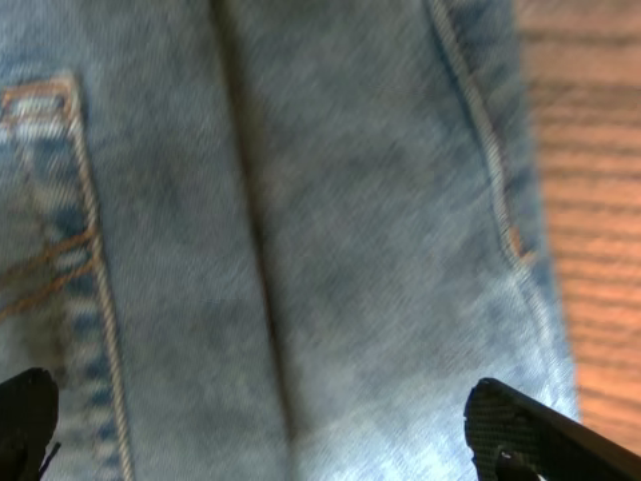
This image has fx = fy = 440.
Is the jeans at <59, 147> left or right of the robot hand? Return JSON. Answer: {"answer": "left"}
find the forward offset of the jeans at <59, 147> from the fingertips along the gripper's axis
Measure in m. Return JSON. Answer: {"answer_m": 0.016}
